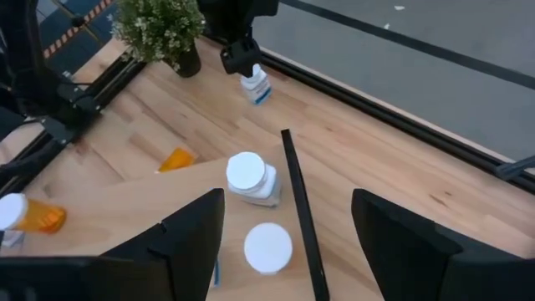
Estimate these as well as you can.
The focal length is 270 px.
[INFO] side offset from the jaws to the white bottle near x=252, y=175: Left: 0.024 meters
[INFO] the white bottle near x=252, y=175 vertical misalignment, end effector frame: Down: 0.059 meters
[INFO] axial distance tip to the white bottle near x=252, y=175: 0.144 meters
